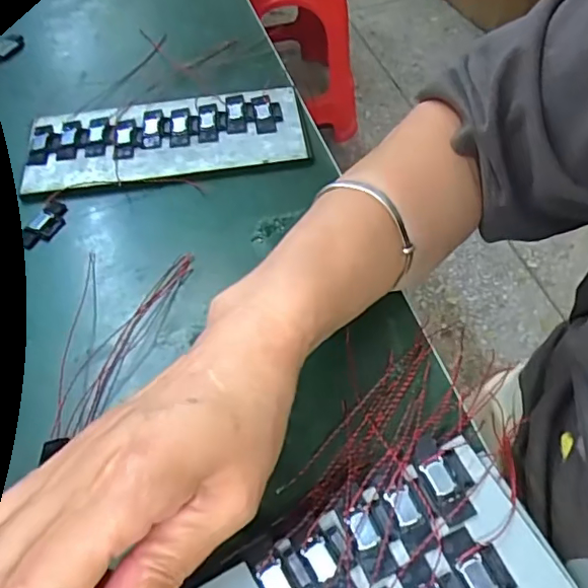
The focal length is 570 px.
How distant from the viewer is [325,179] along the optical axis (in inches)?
15.67

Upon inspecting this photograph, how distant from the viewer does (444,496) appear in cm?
25.5

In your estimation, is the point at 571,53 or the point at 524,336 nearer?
the point at 571,53

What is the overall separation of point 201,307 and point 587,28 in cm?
24.1

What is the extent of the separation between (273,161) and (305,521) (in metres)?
0.24

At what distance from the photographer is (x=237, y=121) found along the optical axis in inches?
16.40

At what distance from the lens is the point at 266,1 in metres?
1.26

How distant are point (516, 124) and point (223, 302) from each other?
17.1 centimetres

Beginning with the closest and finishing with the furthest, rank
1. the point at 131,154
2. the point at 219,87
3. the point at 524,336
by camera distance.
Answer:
the point at 131,154
the point at 219,87
the point at 524,336

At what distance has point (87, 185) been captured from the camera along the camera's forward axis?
39.1 centimetres

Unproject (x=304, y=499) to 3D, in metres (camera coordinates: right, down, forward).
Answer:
(0.005, 0.097, 0.269)

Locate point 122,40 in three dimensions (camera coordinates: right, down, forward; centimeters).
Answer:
(-15.0, -22.2, 49.8)

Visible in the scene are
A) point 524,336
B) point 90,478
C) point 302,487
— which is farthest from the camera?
point 524,336

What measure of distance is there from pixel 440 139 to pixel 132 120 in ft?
0.76

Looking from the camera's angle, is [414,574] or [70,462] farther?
[414,574]

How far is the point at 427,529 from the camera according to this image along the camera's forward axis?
245 millimetres

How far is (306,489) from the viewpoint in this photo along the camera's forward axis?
275mm

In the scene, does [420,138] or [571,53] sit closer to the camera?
[571,53]

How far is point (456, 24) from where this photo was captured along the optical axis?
1.87 m

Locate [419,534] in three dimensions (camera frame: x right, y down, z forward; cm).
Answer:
(5.4, 10.4, 24.5)

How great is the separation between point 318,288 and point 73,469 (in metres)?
0.12

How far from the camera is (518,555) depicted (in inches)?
9.53

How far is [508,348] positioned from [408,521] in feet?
3.19
